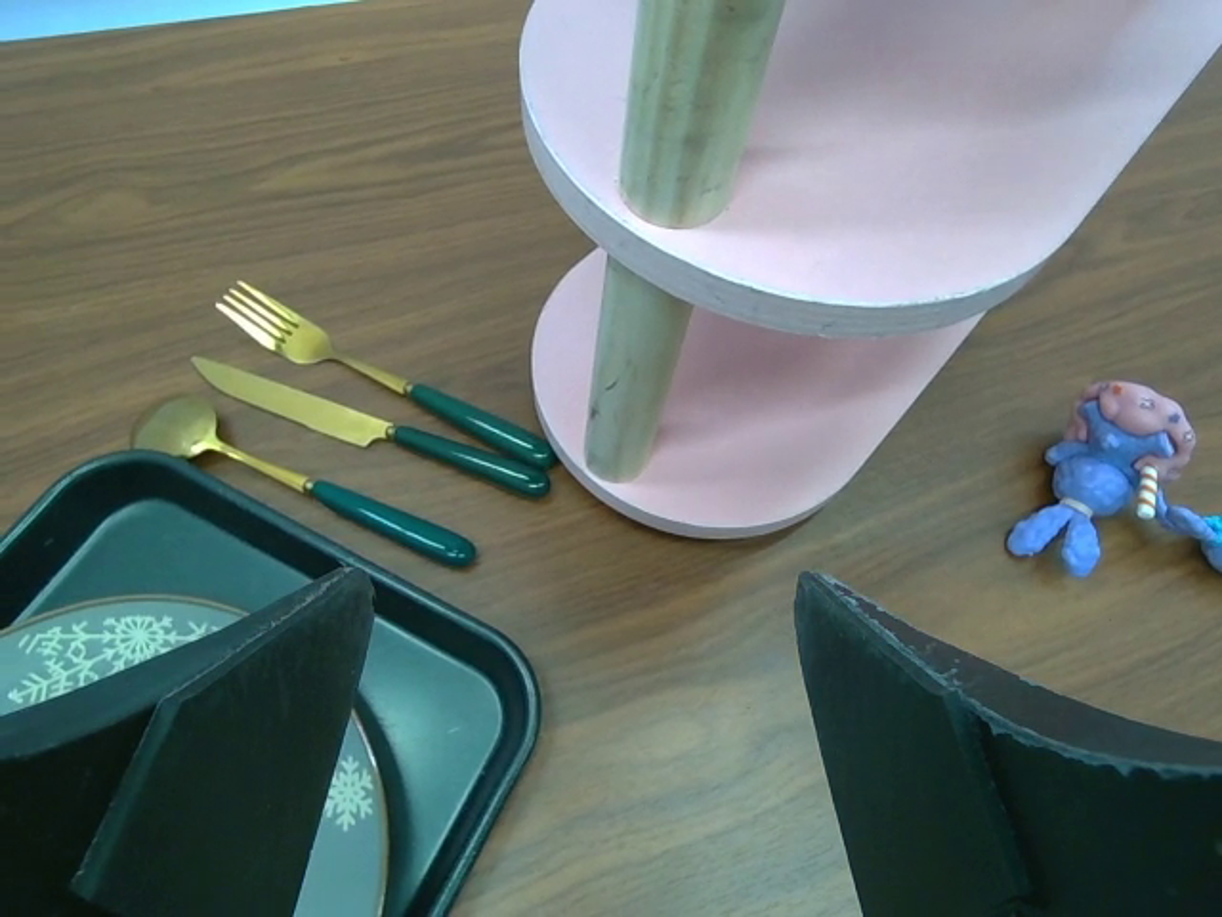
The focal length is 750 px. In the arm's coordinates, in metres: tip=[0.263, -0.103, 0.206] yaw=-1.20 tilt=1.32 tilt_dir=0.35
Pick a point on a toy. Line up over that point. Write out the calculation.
Toy: at (1127, 428)
Going straight down, the gripper lands at: (572, 727)
Error right in the picture ~ 0.260 m
Error up in the picture ~ 0.128 m
Picture right, in the arm's axes = (cos(yaw), sin(yaw)) = (cos(-1.20), sin(-1.20)) = (0.362, -0.932)
Picture up, in the arm's axes = (-sin(yaw), cos(yaw)) = (0.932, 0.362)
Move = error right * picture right + error up * picture up = 0.260 * (0.362, -0.932) + 0.128 * (0.932, 0.362) = (0.213, -0.196) m
Goal = tip + move = (0.263, -0.103) + (0.213, -0.196) = (0.476, -0.299) m
Length of the move = sqrt(0.213**2 + (-0.196)**2) = 0.289 m
Lined up to begin with (within 0.02 m)? 0.289 >= 0.02, so no
